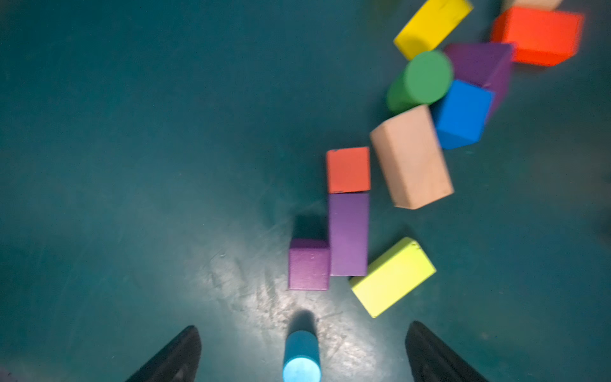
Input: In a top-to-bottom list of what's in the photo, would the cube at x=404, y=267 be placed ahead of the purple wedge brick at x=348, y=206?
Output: no
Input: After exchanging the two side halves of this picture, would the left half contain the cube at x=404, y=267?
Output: yes
